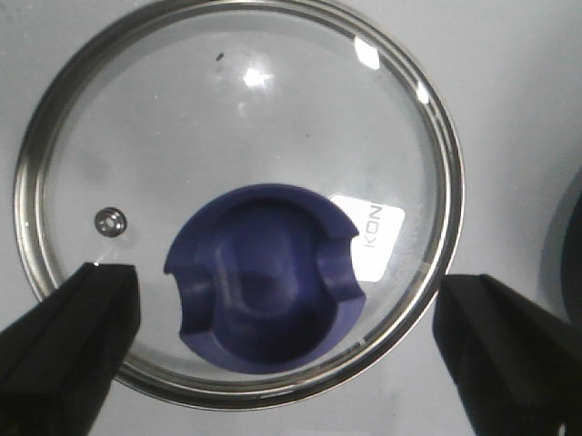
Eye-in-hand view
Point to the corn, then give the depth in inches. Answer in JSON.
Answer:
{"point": null, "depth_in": null}
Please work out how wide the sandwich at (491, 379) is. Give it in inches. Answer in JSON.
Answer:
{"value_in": null}
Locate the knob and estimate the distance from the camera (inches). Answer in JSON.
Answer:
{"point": [265, 277], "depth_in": 5.3}
